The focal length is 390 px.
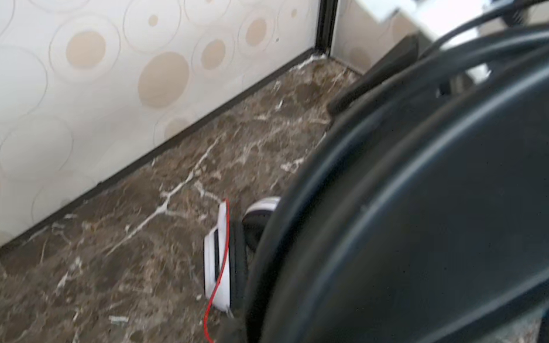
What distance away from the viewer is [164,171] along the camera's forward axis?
67.1 centimetres

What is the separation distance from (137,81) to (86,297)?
30.8 cm

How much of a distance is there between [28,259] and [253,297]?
59.7 cm

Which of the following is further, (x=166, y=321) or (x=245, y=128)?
(x=245, y=128)

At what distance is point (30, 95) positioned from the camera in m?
0.511

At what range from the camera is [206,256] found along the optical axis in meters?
0.486

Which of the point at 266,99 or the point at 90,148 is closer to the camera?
the point at 90,148

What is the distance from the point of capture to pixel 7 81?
0.478m

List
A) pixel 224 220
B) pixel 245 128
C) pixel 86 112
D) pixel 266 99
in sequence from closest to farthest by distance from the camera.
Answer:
pixel 224 220, pixel 86 112, pixel 245 128, pixel 266 99

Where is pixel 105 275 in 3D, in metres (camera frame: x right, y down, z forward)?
(-0.236, 0.132, 0.556)

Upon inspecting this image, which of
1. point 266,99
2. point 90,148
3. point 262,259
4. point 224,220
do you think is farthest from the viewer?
point 266,99

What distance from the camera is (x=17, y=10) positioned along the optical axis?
437 millimetres

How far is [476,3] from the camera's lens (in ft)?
0.627

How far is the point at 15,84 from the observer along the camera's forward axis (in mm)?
488

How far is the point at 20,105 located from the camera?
1.666 feet

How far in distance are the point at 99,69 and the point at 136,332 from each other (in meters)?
0.344

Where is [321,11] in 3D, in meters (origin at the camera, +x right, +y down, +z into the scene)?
(0.109, -0.352, 0.887)

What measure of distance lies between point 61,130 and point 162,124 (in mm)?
187

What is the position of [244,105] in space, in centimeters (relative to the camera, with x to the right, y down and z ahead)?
(-6.1, -12.7, 77.9)

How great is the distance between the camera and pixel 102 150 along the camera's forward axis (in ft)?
2.142

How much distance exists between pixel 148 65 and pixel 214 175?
203mm

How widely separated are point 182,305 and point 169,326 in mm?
28

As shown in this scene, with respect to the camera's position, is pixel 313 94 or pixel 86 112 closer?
pixel 86 112
